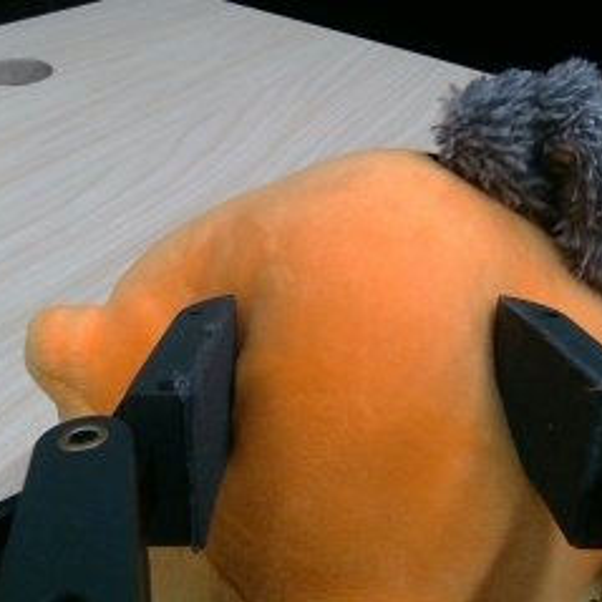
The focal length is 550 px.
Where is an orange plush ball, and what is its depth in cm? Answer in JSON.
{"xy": [381, 510], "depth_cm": 8.2}
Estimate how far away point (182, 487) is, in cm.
6.8
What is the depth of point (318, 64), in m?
0.434
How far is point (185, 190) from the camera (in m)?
0.285
